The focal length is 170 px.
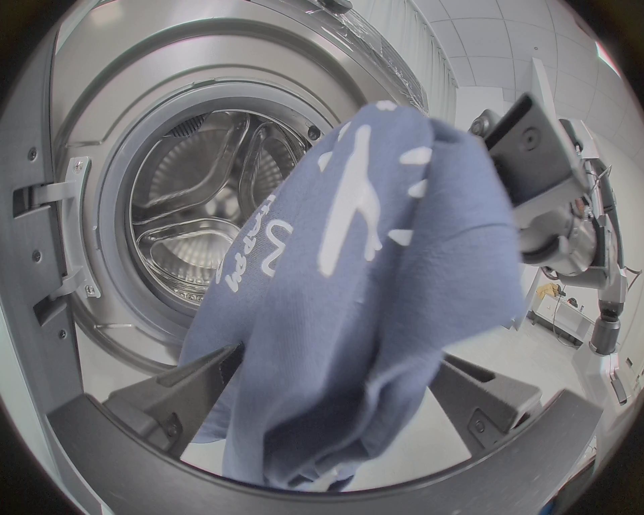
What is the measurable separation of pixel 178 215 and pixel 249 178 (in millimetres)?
195

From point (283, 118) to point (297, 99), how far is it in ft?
0.121

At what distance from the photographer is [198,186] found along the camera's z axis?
13.11 inches

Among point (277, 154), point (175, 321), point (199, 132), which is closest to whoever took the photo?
point (175, 321)

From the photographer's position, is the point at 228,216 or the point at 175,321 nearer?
the point at 175,321

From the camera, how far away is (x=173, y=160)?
0.292m

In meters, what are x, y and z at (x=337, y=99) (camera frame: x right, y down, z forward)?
(0.020, -0.200, 0.175)

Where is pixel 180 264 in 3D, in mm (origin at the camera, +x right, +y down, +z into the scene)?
(-367, 20, 375)

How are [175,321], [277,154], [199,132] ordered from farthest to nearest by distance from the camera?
[277,154], [199,132], [175,321]

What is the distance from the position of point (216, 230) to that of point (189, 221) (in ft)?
0.236

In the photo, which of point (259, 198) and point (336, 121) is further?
point (259, 198)

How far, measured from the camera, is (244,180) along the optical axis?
38.9cm

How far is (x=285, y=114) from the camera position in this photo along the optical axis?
0.162 meters

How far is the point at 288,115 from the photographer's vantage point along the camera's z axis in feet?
0.541

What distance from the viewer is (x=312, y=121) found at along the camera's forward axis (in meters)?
0.166

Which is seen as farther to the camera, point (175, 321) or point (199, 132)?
point (199, 132)

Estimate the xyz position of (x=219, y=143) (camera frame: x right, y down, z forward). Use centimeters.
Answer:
(-24.7, -27.3, 33.6)

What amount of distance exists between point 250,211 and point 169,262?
252 mm

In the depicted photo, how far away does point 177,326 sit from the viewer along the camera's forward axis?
159 millimetres

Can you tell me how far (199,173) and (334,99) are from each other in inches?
13.37

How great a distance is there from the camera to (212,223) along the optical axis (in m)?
0.386

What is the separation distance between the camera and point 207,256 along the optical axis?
0.416m

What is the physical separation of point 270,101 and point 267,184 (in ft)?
1.104
